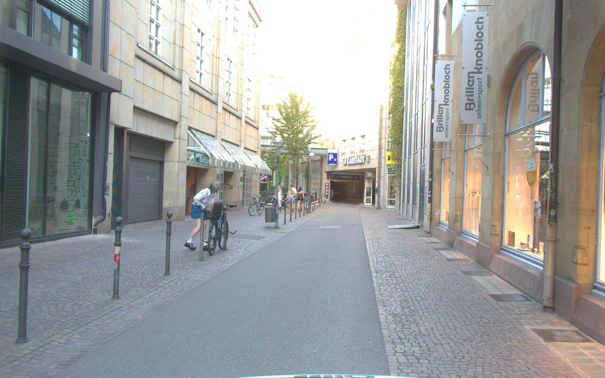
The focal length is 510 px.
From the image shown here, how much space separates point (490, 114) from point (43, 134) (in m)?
11.9

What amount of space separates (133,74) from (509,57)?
11747 mm

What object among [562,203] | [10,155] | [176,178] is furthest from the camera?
[176,178]

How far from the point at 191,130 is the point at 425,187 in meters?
10.5

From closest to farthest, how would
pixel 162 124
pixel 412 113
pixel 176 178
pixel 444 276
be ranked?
pixel 444 276 < pixel 162 124 < pixel 176 178 < pixel 412 113

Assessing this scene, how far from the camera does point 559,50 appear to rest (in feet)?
20.9

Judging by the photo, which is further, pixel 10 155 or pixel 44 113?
pixel 44 113

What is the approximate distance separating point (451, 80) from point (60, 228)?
36.0 feet

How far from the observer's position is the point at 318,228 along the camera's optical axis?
20.5m

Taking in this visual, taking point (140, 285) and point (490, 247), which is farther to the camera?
point (490, 247)

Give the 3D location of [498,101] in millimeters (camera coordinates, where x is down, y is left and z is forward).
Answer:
(-1540, -3660, 9776)

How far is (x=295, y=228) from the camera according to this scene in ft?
67.9

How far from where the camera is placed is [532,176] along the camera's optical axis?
27.5 ft

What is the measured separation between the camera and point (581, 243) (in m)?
5.92

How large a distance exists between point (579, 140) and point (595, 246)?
119cm

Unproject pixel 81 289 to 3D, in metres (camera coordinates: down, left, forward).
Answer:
(1.42, 3.24, 7.31)

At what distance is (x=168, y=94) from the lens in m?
19.5

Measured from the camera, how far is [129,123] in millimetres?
16181

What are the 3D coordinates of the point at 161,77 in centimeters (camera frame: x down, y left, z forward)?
(-385, 540, 1887)

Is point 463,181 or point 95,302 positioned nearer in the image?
point 95,302

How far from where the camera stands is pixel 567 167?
20.8ft

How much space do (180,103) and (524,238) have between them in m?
15.2

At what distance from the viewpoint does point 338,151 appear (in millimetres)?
51154
